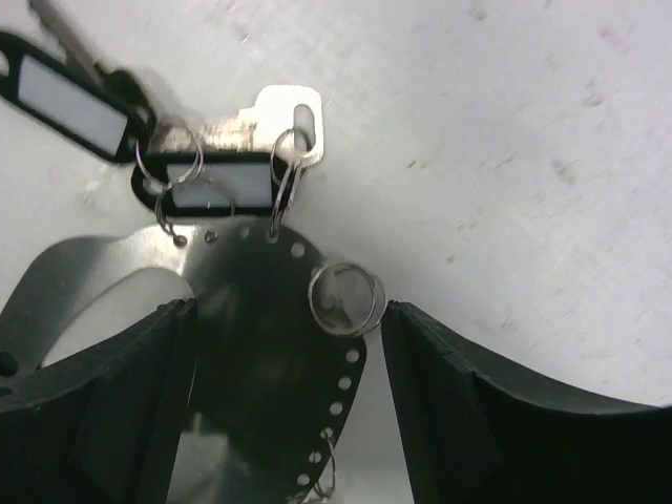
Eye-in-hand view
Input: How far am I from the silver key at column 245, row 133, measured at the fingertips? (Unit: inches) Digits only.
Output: 2
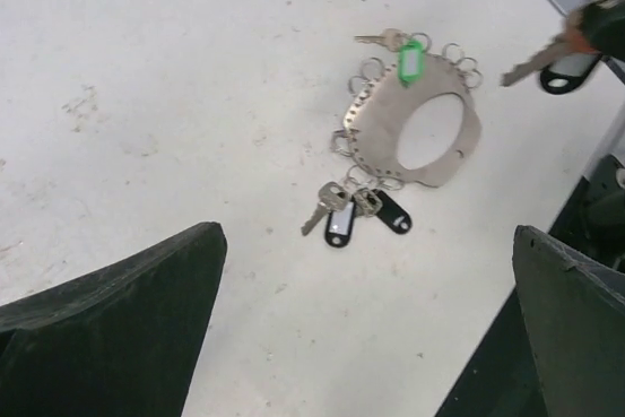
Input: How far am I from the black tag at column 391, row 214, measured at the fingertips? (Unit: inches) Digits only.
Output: 11
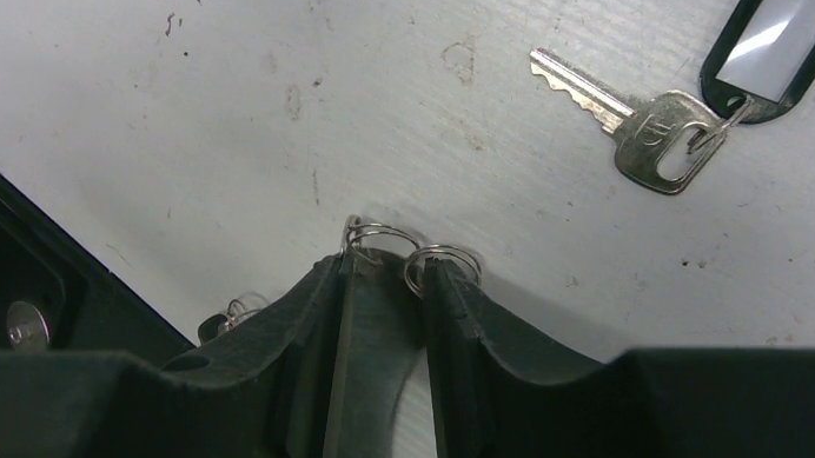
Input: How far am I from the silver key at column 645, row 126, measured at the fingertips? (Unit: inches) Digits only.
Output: 3
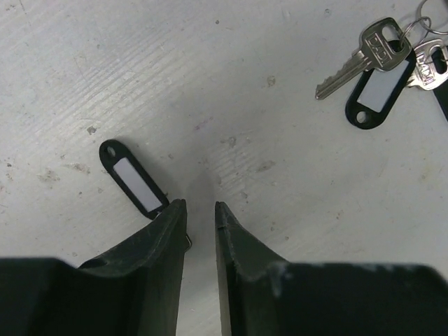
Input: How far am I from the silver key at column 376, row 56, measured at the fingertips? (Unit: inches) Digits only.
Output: 5
